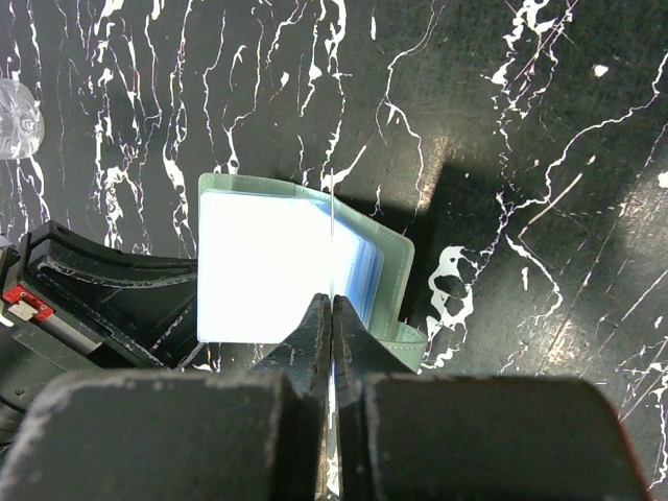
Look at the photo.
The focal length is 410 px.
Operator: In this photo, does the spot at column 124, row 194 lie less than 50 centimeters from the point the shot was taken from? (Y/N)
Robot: Y.
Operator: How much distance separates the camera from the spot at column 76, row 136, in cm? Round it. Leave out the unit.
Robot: 36
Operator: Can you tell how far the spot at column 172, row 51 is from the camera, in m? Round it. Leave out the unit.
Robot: 0.28
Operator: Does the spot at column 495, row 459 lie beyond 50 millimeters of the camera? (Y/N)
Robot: N.
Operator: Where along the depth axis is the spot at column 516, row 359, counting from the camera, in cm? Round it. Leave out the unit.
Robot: 20
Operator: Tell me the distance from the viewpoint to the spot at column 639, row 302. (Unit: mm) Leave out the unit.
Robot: 165
